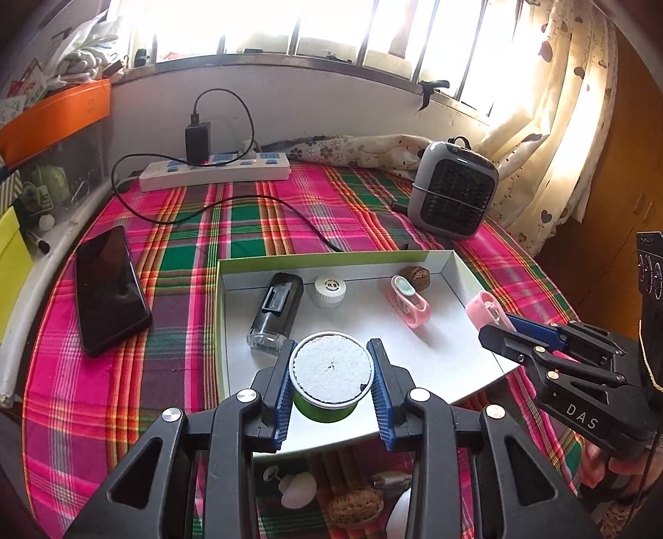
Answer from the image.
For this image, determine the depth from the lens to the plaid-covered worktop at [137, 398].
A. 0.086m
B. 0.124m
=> B
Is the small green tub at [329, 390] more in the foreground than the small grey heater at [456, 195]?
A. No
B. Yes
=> B
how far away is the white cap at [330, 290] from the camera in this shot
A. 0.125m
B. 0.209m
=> B
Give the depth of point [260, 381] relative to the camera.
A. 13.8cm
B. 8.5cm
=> B
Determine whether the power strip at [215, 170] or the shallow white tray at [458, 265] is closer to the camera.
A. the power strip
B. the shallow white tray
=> B
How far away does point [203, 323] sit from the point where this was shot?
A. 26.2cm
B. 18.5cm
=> B
